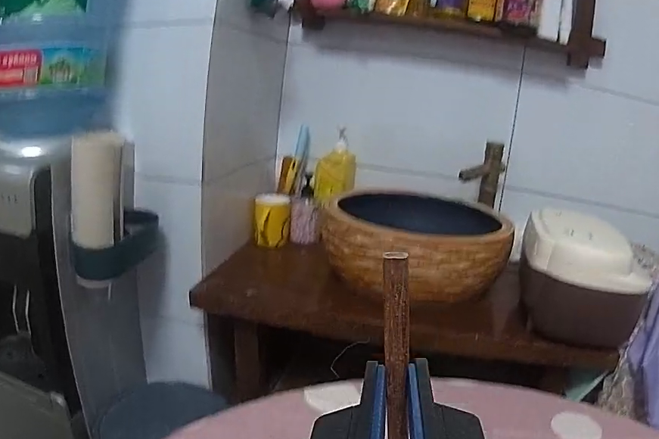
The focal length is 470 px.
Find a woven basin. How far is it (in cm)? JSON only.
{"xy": [456, 244], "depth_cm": 76.8}
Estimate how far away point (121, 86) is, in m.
0.737
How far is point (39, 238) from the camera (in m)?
0.551
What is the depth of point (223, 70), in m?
0.778
